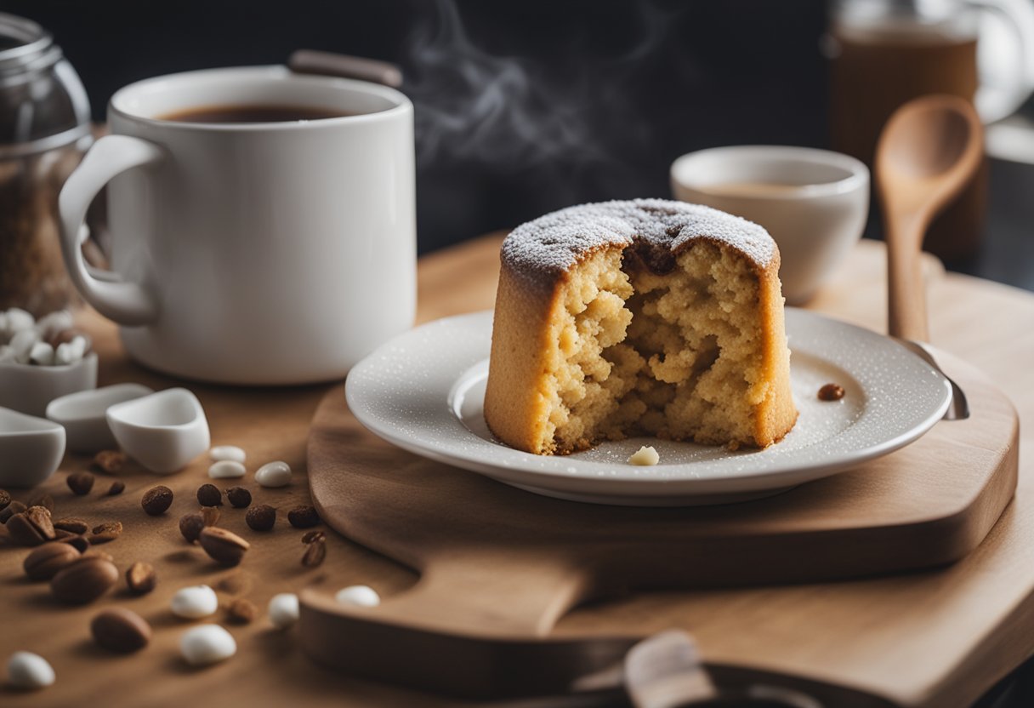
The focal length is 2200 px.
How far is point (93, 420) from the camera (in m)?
0.728
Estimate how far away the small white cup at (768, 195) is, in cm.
84.9
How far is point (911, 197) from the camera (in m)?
0.894
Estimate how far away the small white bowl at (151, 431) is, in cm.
71.1
